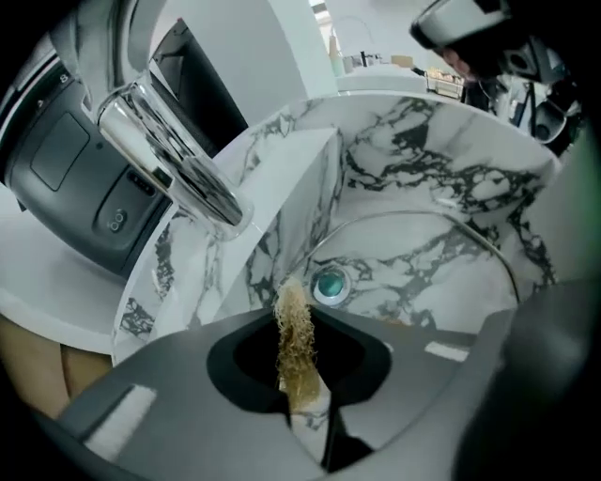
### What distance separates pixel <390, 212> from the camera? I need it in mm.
218 mm

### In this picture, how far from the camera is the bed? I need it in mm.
This photo doesn't show any bed.

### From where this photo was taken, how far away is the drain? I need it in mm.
201 mm

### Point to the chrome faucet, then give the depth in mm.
<177, 160>, 66 mm

